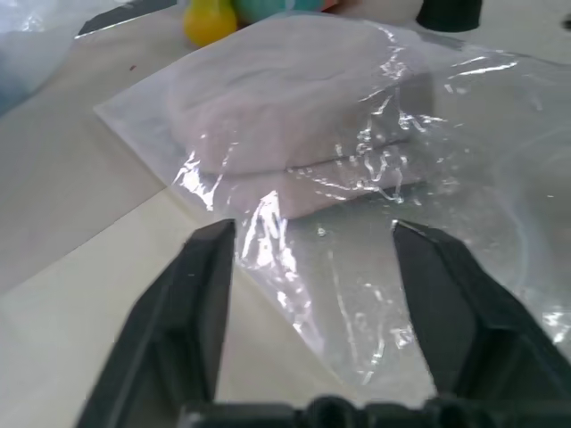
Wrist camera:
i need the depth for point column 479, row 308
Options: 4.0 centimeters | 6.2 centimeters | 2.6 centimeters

6.2 centimeters

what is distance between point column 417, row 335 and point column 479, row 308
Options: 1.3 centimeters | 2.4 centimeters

2.4 centimeters

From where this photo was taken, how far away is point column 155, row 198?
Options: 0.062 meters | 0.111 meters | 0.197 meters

0.197 meters

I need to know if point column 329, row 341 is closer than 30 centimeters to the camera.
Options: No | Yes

Yes

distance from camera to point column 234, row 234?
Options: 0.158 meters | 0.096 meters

0.096 meters

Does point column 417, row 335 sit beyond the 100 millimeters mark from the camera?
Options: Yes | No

No

